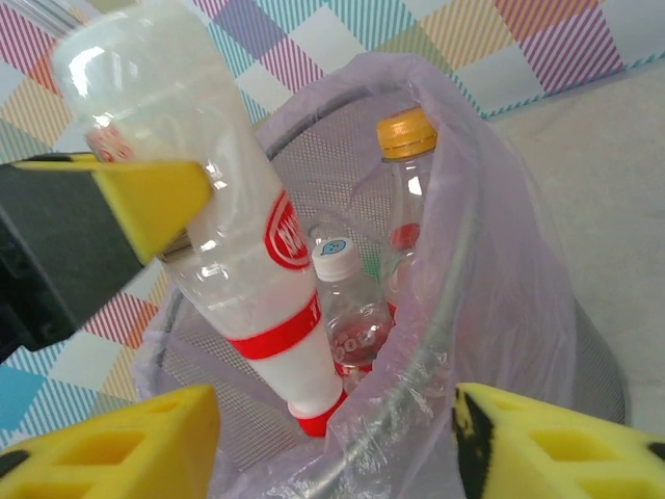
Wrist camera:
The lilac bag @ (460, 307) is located 5 cm from the end effector's fingertips.
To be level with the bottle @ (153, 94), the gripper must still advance 7 cm.
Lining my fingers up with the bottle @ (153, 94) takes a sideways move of 6 cm to the left.
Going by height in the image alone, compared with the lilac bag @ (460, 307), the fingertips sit lower.
